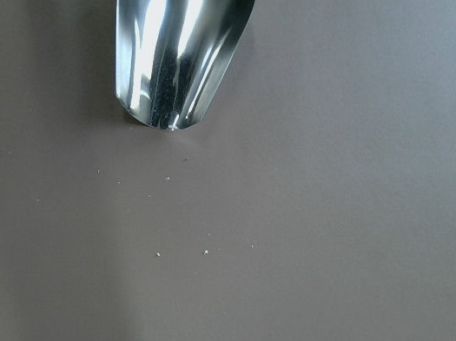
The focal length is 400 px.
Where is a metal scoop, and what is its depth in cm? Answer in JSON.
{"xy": [176, 43], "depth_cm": 29.6}
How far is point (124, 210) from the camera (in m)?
0.33
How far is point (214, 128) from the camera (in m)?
0.33
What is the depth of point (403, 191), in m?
0.33
